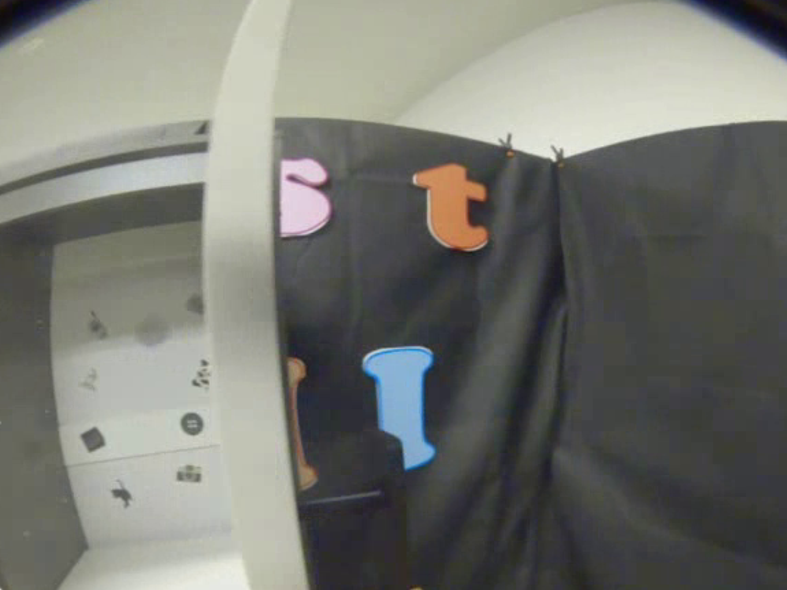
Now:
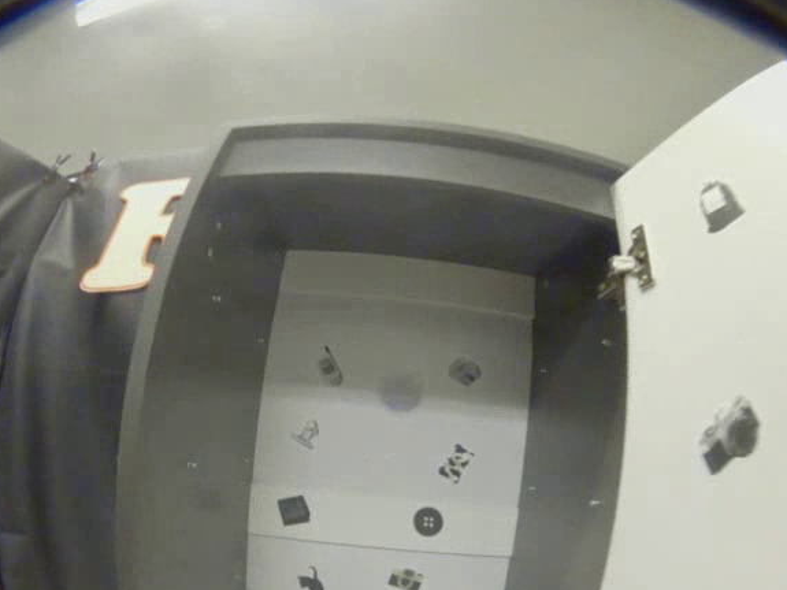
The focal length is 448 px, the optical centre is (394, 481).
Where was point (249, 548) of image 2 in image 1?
[70, 477]
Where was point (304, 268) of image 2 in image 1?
[67, 257]
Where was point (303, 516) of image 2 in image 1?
[100, 442]
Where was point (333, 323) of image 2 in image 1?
[94, 292]
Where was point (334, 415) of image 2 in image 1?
[106, 361]
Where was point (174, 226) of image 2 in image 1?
out of view
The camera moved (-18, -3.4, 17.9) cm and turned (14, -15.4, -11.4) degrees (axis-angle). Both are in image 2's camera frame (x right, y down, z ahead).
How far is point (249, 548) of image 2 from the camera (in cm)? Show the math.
Same point in image 1: (70, 477)
Lens distortion: too large to triangulate
Depth by eye ≈ 57.0 cm
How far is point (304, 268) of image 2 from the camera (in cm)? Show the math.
Same point in image 1: (67, 257)
Lens distortion: too large to triangulate
Depth by eye ≈ 56.2 cm
